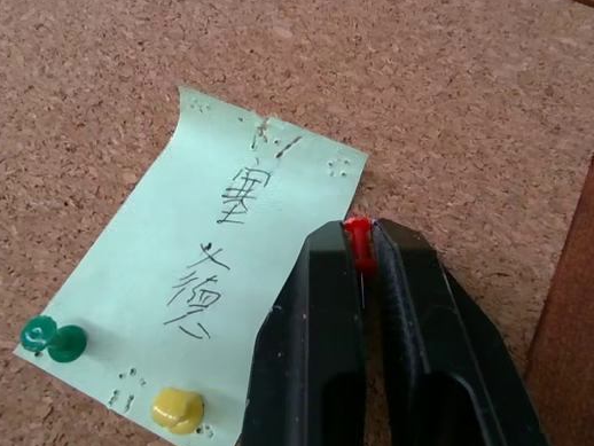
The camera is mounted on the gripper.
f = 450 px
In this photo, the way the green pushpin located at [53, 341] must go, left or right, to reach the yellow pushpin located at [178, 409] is right.
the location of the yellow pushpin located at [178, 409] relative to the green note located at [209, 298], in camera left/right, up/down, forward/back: 0 centimeters to the left, 2 centimeters down and 1 centimeter back
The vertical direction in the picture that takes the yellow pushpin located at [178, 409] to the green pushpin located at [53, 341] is up.
